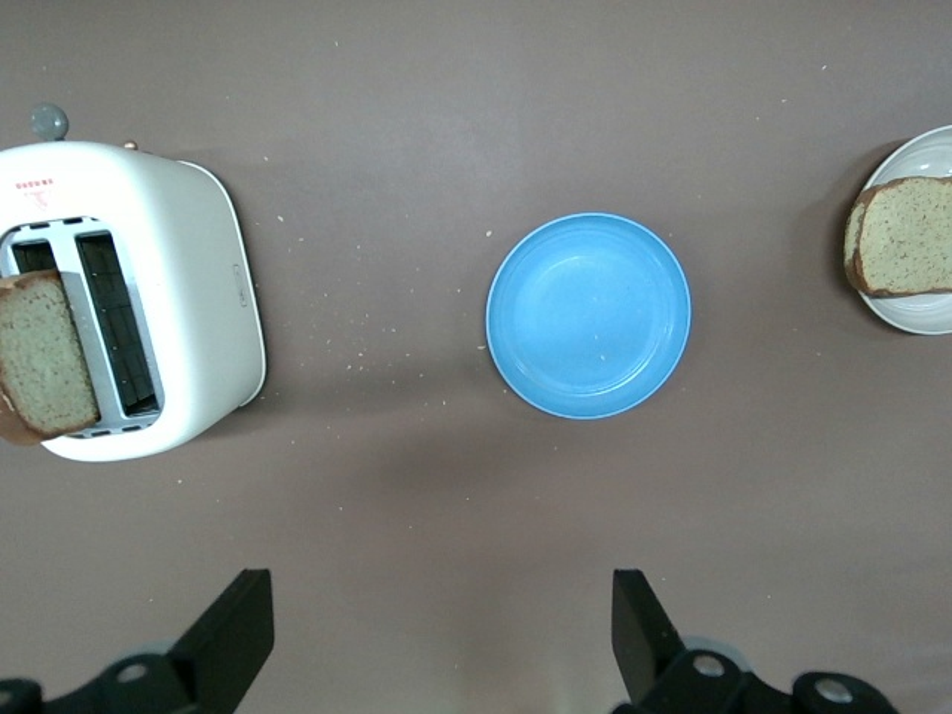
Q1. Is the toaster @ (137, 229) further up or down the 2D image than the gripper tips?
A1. Up.

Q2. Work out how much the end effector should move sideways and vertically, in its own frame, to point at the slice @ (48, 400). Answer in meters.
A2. 0.266 left; 0.020 up

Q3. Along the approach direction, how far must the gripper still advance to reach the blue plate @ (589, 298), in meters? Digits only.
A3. 0.410

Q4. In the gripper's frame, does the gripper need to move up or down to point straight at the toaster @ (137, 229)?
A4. up

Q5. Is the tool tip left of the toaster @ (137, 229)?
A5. No.

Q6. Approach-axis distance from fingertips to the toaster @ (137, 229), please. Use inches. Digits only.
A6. 9.1

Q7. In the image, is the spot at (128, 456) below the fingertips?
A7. No.

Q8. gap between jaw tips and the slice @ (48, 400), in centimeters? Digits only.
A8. 33.4

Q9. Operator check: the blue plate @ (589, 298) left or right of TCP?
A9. right

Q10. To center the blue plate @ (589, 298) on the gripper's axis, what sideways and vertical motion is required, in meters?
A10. 0.116 right; 0.090 up

